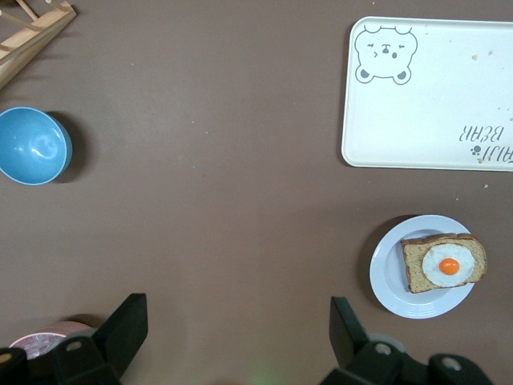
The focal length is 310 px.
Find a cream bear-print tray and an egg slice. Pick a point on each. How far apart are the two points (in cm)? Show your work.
Cream bear-print tray: at (430, 87), depth: about 57.9 cm
Egg slice: at (447, 264), depth: about 58.5 cm
Offset in the image plane: about 33.5 cm
Depth offset = 58.5 - 57.9 = 0.6 cm
Straight-line distance = sqrt(offset in the image plane^2 + depth offset^2) = sqrt(33.5^2 + 0.6^2) = 33.5 cm
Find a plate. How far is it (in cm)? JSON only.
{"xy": [389, 280], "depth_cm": 63.0}
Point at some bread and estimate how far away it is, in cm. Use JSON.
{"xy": [415, 249], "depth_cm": 59.0}
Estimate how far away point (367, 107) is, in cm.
58.4
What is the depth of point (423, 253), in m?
0.588
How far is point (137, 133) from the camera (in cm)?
58.9
